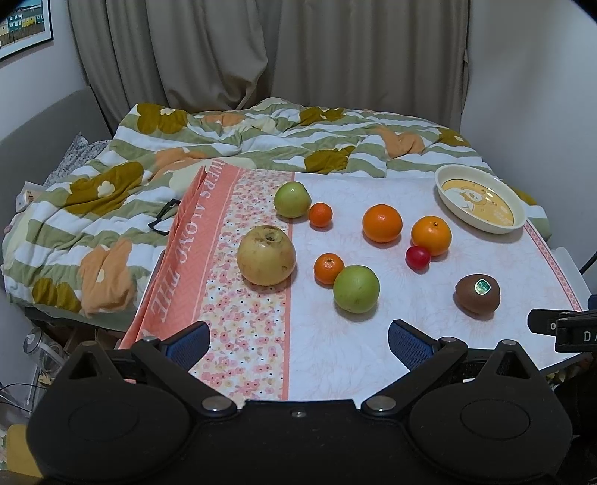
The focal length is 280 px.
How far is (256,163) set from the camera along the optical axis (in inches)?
33.62

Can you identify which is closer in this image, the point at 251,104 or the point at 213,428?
the point at 213,428

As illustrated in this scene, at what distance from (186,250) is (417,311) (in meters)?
0.325

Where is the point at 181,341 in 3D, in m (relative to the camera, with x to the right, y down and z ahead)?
(-0.051, 0.036, 0.111)

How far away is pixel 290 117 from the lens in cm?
114.3

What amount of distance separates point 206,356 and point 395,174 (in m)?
0.836

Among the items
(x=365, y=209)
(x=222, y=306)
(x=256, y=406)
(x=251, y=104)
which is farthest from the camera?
(x=251, y=104)

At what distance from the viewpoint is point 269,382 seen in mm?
259

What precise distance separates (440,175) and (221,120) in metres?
0.947

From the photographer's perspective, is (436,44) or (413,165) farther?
(436,44)

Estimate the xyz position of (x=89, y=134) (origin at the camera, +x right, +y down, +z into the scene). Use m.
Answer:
(-1.160, -0.699, 1.100)

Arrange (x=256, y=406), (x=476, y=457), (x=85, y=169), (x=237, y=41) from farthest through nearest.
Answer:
(x=237, y=41), (x=85, y=169), (x=256, y=406), (x=476, y=457)

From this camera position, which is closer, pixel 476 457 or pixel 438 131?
pixel 476 457

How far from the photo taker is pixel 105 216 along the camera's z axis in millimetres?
756

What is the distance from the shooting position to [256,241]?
31.0cm

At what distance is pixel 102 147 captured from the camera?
101.6 centimetres

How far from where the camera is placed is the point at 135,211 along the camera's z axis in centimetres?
75.7

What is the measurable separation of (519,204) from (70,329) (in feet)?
4.773

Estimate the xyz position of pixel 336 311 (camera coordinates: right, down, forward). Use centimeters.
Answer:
(4.4, 5.9, 31.5)

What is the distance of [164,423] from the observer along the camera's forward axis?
49mm

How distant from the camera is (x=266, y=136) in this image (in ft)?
3.164

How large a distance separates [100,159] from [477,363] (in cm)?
125.6

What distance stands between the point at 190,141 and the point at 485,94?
1.393 meters
